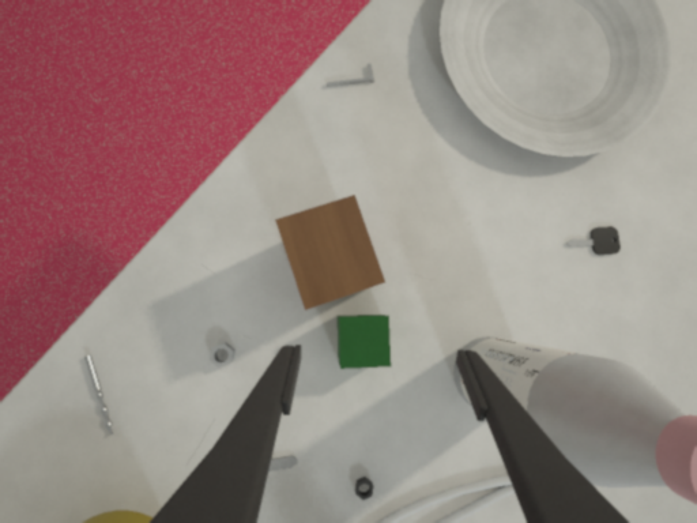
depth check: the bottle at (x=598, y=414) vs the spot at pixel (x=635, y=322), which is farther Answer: the spot at pixel (x=635, y=322)
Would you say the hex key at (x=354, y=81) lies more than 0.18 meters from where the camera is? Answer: yep
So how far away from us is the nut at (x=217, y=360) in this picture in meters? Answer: 0.283 meters
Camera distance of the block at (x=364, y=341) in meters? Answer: 0.264 meters
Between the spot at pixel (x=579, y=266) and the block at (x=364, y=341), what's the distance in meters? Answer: 0.203 meters
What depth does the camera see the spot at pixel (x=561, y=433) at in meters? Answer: 0.171 meters
